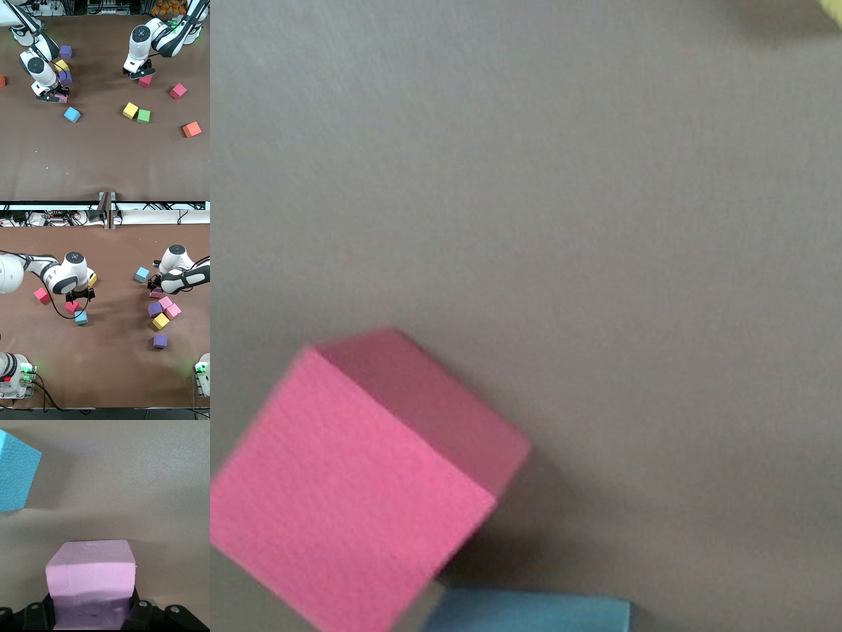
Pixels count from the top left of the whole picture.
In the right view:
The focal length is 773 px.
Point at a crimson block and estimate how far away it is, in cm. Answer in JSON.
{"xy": [354, 492], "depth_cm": 19.1}
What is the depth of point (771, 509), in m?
0.242
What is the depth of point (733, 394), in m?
0.236
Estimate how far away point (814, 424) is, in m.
0.236
